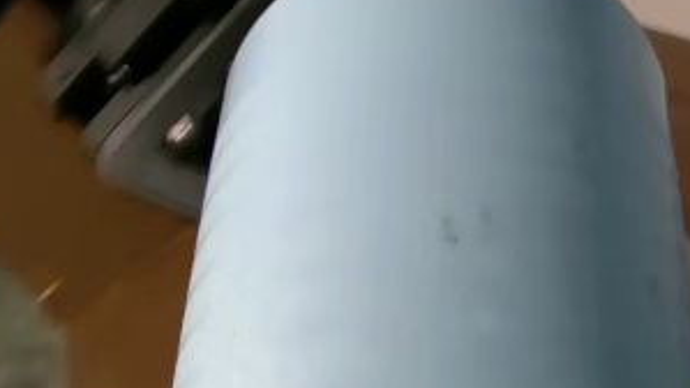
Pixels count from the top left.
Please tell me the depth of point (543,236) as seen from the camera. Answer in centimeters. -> Around 7.5 centimeters.
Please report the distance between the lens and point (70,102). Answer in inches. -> Around 7.5 inches.
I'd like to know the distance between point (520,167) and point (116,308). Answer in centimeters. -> Around 95.2 centimeters.
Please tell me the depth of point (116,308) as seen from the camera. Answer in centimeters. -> Around 96.8 centimeters.
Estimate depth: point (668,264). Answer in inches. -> Around 3.3 inches.
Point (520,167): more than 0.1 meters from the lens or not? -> No.
